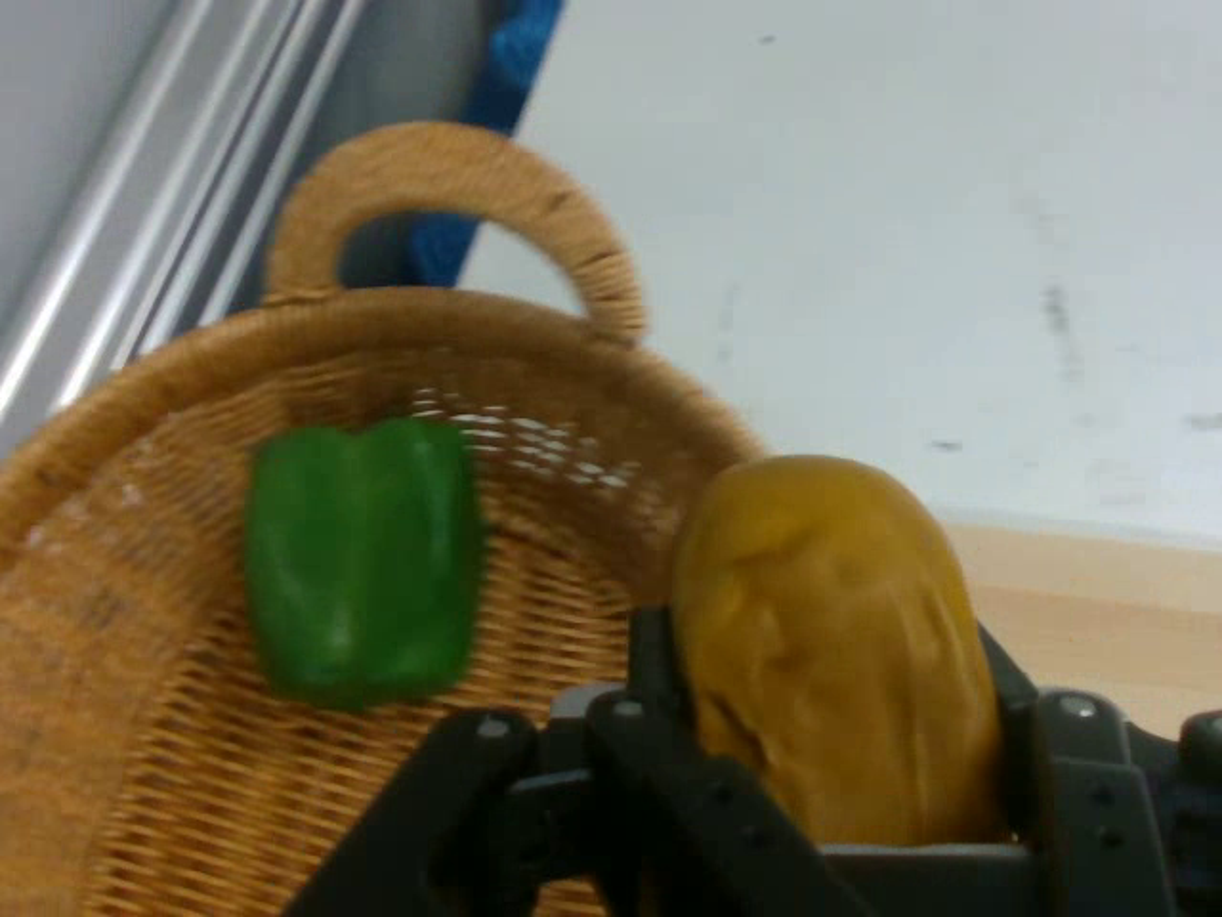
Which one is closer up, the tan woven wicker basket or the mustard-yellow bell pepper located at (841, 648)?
The mustard-yellow bell pepper
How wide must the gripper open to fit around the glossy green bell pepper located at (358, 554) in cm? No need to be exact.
6 centimetres
